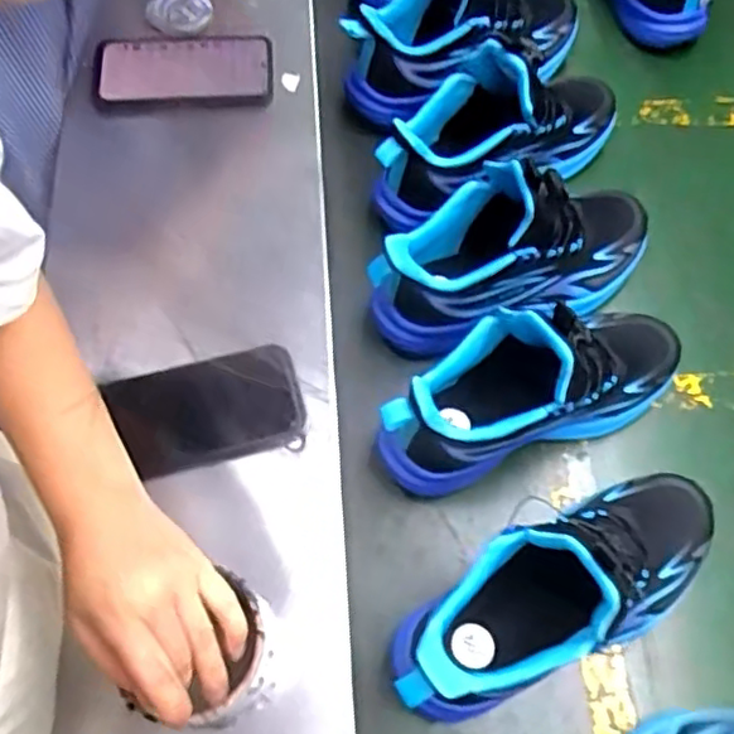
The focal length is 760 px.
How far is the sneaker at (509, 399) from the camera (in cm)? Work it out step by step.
Edges: (375, 447), (676, 334)
Real size across the view ≈ 23.6 cm
Size in the image = √((676 − 375)² + (447 − 334)²) = 322 px
Distance = focal length × real size / size in the image = 760 × 23.6 / 322 = 55.7 cm
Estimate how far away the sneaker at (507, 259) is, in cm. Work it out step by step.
Edges: (370, 298), (647, 216)
Real size across the view ≈ 22.8 cm
Size in the image = √((647 − 370)² + (298 − 216)²) = 289 px
Distance = focal length × real size / size in the image = 760 × 22.8 / 289 = 60.0 cm
